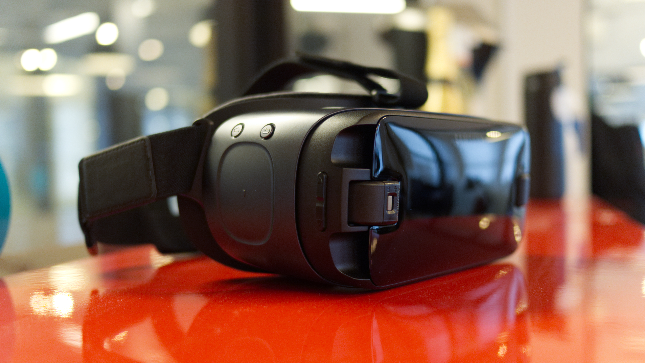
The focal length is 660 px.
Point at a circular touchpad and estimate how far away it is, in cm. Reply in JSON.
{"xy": [246, 192], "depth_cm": 37.4}
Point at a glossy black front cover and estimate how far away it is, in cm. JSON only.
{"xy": [429, 199], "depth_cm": 38.3}
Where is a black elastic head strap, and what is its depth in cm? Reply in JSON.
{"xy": [342, 70], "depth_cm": 43.9}
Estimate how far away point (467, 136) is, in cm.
41.1
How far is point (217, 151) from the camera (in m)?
0.395
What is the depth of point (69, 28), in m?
0.610
